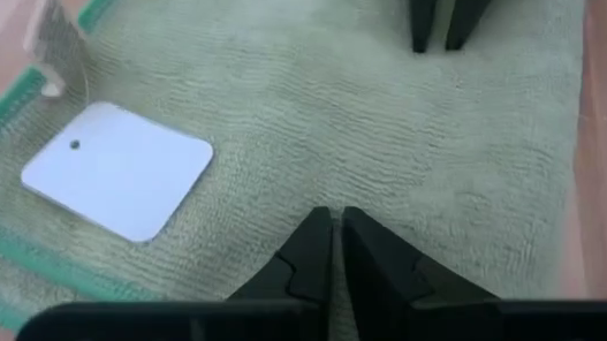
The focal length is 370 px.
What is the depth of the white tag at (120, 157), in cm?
12.2
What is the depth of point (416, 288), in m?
0.062
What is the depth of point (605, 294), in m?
0.099
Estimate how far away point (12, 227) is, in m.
0.117
